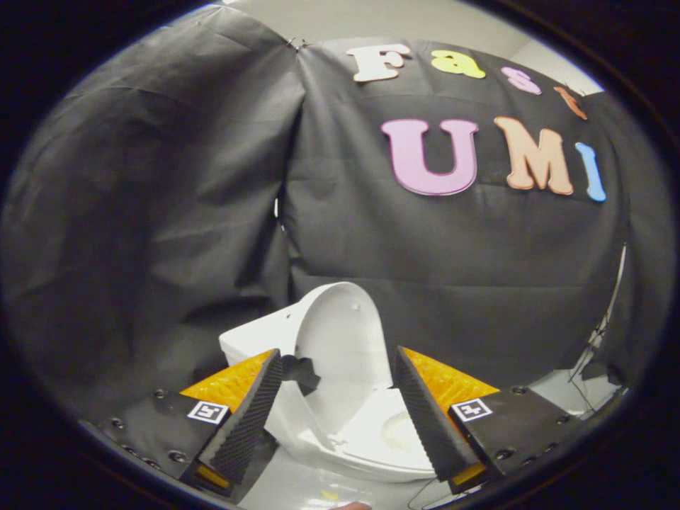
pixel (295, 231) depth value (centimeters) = 76.0
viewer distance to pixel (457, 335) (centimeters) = 67.3
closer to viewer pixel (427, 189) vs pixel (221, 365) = pixel (221, 365)
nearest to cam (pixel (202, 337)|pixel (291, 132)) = pixel (202, 337)
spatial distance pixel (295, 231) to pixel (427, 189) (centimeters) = 45.4
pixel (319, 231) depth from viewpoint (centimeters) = 75.2
